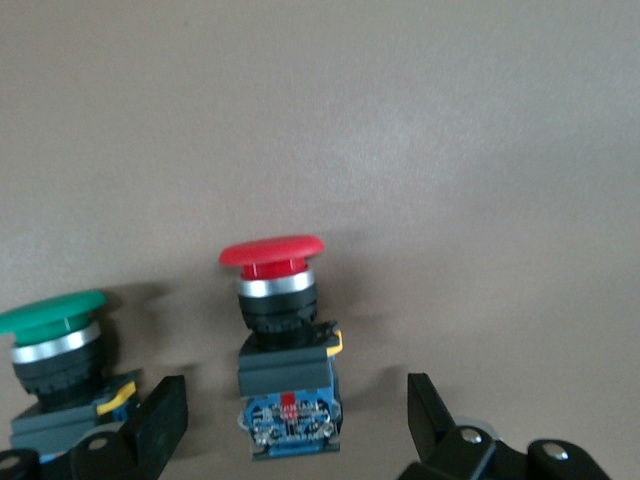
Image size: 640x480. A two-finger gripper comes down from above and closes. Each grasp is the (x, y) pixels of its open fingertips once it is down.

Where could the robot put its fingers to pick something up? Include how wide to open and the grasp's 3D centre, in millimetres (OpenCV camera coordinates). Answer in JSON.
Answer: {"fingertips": [[218, 344], [364, 332]], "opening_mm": 60, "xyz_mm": [-12, 40, 158]}

